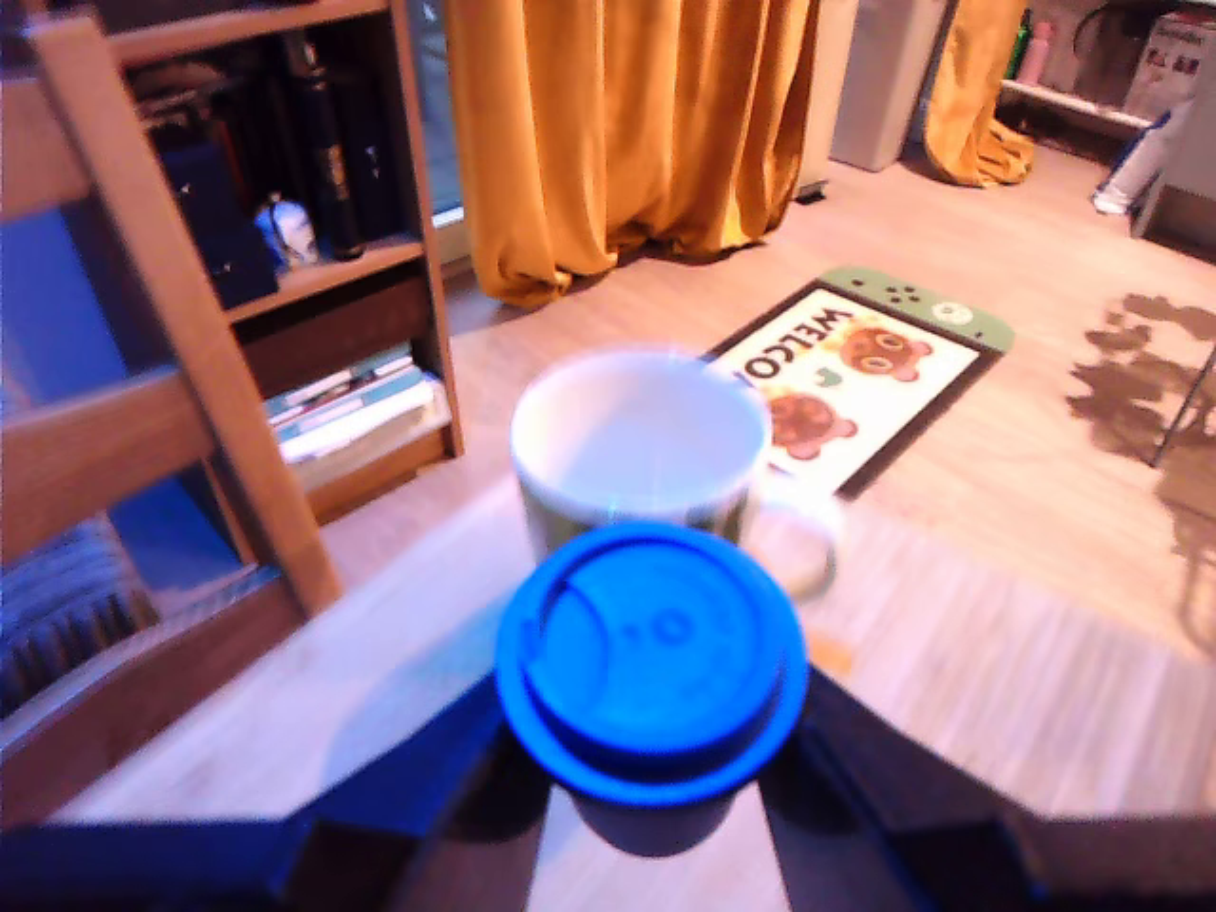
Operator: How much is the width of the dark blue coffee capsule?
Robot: about 3.6 cm
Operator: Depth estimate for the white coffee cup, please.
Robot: about 31.9 cm
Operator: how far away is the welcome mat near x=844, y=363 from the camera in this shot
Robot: about 173.6 cm
